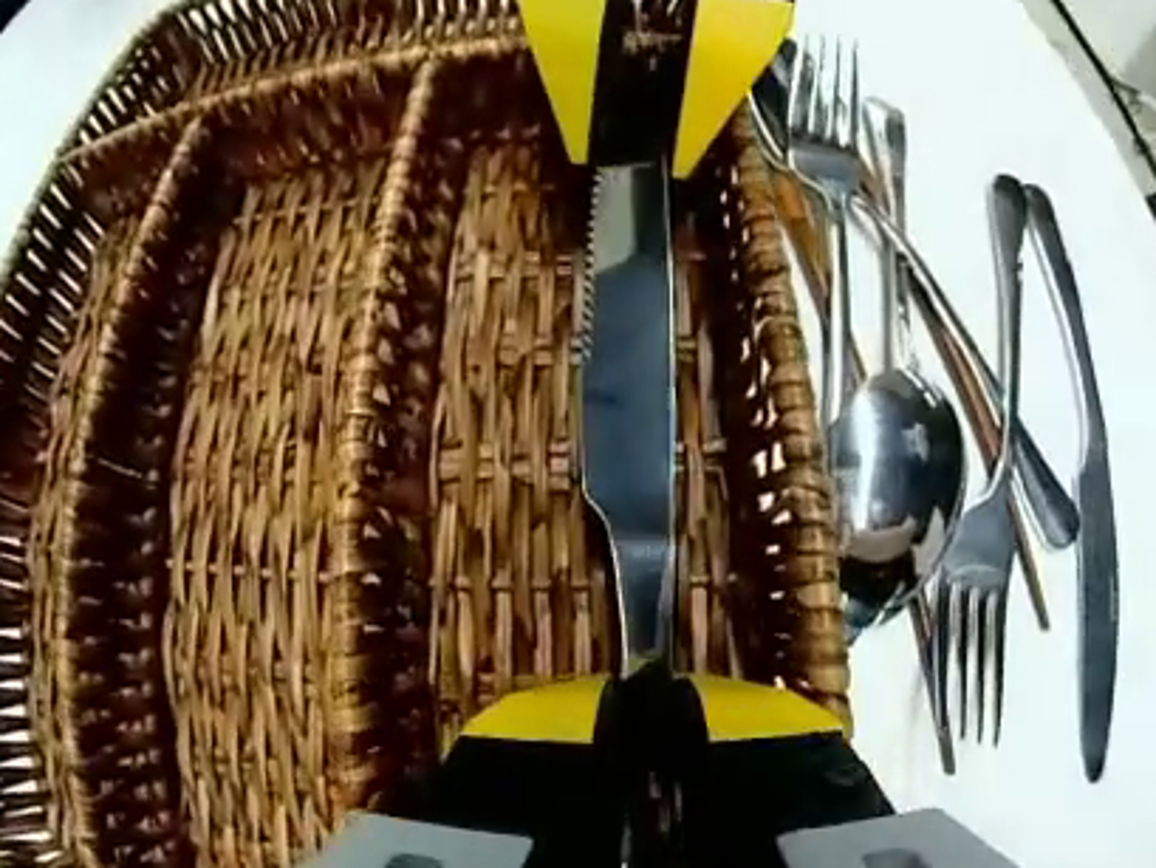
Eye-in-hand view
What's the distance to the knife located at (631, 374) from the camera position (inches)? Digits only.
5.0
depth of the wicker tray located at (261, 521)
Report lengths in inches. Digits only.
5.3
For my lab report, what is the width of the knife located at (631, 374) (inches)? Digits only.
0.8
